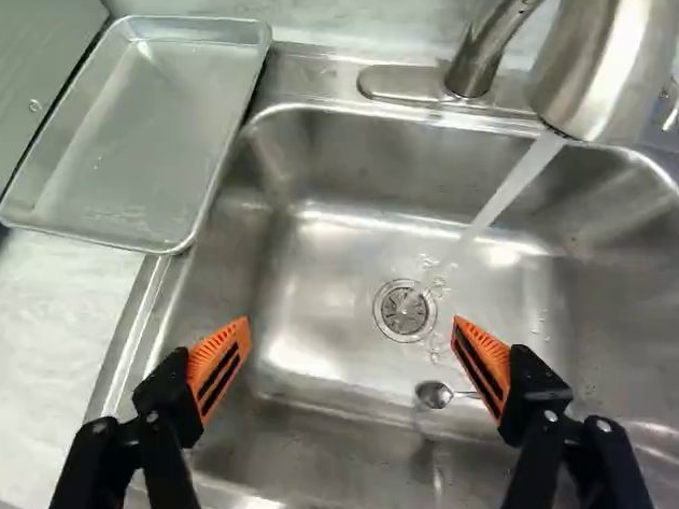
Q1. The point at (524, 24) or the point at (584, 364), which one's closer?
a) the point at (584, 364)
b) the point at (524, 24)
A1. b)

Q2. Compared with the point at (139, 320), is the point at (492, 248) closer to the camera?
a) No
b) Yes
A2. a)

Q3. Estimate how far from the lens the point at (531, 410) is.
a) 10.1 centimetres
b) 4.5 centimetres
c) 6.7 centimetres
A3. a)

